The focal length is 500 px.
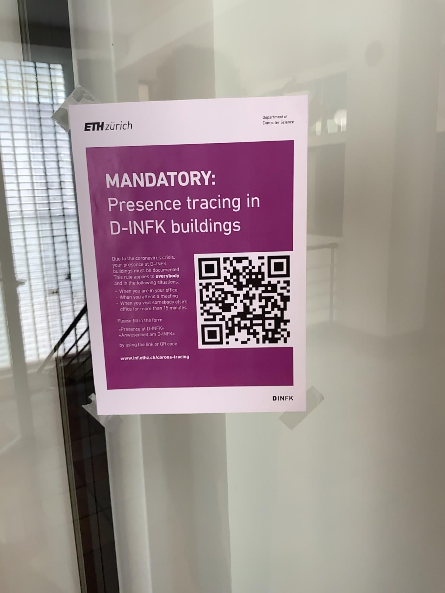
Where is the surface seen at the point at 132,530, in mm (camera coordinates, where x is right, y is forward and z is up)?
(-187, 1042, -504)

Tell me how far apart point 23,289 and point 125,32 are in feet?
1.98

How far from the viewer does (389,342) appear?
930mm

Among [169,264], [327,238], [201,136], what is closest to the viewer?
[201,136]

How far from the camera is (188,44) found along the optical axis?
3.14ft

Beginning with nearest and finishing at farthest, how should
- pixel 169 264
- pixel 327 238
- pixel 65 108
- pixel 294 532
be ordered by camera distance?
pixel 169 264 < pixel 65 108 < pixel 327 238 < pixel 294 532

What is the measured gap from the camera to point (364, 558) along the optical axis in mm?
1047

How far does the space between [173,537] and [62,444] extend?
323 mm

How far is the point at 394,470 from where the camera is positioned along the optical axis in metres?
0.97

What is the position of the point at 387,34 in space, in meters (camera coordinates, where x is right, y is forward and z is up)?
(0.28, 0.83, 0.43)

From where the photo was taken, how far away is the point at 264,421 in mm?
1130

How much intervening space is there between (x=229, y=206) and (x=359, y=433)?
0.71 metres

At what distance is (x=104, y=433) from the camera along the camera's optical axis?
1017mm

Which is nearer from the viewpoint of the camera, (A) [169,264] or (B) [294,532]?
(A) [169,264]

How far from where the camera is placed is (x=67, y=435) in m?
0.99

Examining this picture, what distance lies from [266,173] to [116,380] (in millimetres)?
246

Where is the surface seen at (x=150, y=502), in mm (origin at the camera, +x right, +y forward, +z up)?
(-145, 1015, -435)

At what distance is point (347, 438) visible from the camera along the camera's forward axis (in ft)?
3.34

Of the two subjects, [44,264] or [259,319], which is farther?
[44,264]

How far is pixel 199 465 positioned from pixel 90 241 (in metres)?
0.82

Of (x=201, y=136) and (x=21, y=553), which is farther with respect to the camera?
(x=21, y=553)

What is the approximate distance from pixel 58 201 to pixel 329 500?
83cm

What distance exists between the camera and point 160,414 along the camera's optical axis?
97 cm
